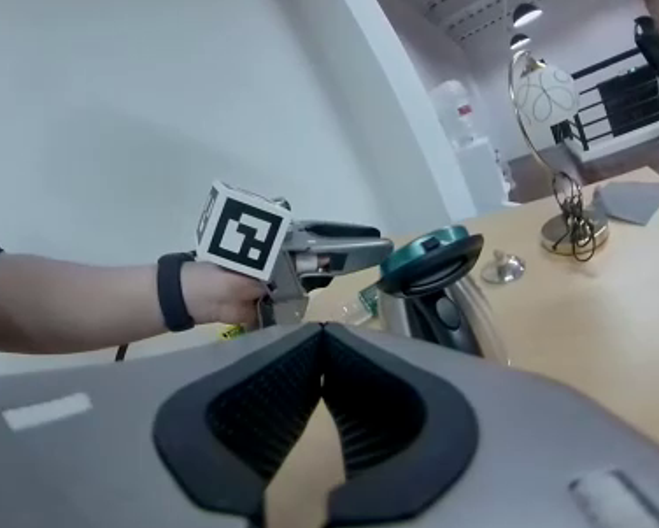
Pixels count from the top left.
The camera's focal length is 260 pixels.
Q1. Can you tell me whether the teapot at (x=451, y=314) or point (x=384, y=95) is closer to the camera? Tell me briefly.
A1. It looks like the teapot at (x=451, y=314) is nearer.

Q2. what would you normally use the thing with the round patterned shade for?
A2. it's a lamp, so it's for lighting up the space around it.

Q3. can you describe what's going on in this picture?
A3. a robot gripper with dark jaws is in the foreground over a light wooden table. a person's arm comes in from the left holding another gripper device with a black and white marker cube on it. there's a kettle-like container and other items on the table, with a white wall and part of a larger room behind.

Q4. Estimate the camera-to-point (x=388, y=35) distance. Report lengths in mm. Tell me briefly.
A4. Close to 1091 mm.

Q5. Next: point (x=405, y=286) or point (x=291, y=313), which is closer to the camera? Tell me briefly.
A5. Point (x=405, y=286), I think.

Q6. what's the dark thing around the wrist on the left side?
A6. it's a dark wristband, maybe a watch or fitness tracker.

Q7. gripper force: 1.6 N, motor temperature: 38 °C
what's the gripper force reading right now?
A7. the gripper force is 1.6 N.

